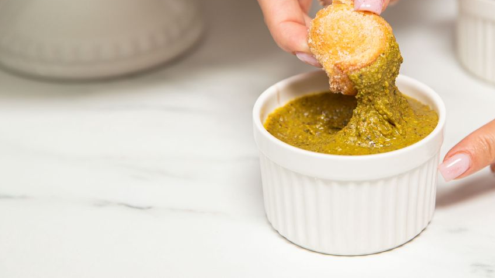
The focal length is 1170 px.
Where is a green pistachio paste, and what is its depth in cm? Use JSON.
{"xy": [356, 114], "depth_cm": 54.3}
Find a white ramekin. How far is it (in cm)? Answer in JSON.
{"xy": [346, 181], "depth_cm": 51.7}
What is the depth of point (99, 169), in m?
0.606
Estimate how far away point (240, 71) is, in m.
0.706
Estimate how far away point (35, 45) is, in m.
0.687
